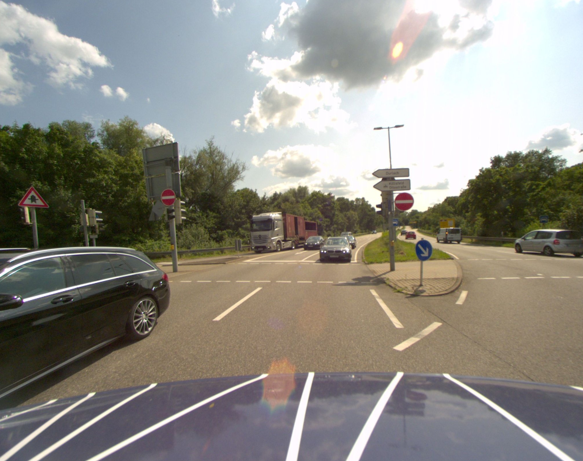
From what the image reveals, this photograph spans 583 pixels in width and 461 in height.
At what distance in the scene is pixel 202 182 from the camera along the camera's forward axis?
4301 cm

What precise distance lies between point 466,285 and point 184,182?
3983 cm

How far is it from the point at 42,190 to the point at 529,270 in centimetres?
3181

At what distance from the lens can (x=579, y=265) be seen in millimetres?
10522

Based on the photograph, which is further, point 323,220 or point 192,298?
point 323,220

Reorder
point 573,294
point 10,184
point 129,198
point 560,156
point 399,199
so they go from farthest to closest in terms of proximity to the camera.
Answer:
point 560,156
point 129,198
point 10,184
point 399,199
point 573,294

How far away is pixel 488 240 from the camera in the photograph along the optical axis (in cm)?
2903

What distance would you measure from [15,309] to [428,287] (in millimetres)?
8182

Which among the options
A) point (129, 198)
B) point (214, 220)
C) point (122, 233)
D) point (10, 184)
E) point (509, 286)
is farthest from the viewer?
point (214, 220)

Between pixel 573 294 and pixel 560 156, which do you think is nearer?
pixel 573 294

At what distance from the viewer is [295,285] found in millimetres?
8693

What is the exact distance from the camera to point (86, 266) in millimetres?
3593

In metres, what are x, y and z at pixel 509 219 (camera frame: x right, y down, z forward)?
(25.53, -1.25, 28.66)

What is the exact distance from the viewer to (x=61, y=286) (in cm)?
319

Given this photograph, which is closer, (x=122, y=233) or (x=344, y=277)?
(x=344, y=277)

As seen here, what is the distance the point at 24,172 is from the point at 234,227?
22570 mm

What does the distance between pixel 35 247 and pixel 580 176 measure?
1658 inches

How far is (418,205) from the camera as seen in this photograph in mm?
10047

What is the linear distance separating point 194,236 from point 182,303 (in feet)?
87.3

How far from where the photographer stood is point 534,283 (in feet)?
23.6

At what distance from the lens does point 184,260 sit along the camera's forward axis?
22.4 meters

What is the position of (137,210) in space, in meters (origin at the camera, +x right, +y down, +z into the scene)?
(-14.58, -1.82, 26.51)

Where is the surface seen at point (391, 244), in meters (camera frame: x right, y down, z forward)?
(7.89, 1.09, 19.86)
